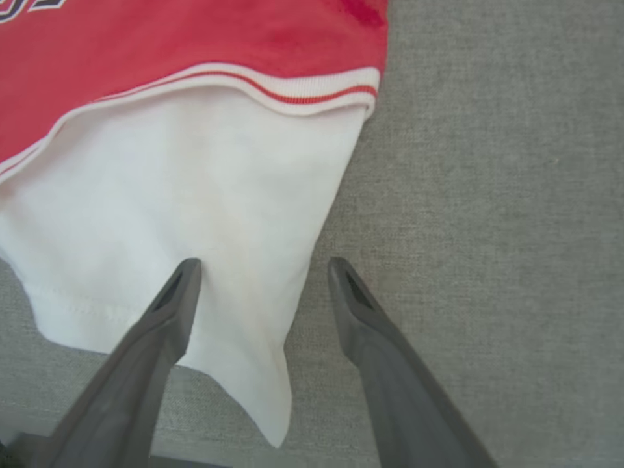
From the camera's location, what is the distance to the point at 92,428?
51 mm

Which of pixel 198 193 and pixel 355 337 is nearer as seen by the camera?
pixel 355 337

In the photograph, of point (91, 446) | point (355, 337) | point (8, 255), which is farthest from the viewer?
point (8, 255)

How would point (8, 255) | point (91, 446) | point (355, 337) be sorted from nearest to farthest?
point (91, 446) < point (355, 337) < point (8, 255)

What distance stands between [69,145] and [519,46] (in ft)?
0.546

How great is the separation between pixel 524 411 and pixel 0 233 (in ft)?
0.634

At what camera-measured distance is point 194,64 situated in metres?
0.106

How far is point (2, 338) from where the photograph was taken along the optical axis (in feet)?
0.393

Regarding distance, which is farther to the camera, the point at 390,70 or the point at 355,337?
the point at 390,70

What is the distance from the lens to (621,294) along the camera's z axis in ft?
0.362

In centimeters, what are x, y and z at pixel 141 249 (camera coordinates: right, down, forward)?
(-6.2, 0.6, 10.9)

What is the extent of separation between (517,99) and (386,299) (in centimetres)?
8.3

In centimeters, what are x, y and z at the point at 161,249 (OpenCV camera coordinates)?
(-5.3, 0.6, 10.8)

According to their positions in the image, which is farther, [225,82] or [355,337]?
[225,82]

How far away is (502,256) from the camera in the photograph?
0.112 m

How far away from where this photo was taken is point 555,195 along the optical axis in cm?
11.3

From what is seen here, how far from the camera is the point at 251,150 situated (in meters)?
0.107

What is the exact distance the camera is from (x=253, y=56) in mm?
112

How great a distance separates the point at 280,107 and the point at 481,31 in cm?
8.0

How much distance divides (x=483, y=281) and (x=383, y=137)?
5.9 centimetres

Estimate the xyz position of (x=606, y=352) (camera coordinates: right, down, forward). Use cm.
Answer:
(9.6, 3.9, 11.1)

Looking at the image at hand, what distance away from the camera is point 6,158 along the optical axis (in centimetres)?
10.6

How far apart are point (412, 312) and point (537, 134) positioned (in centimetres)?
7.4
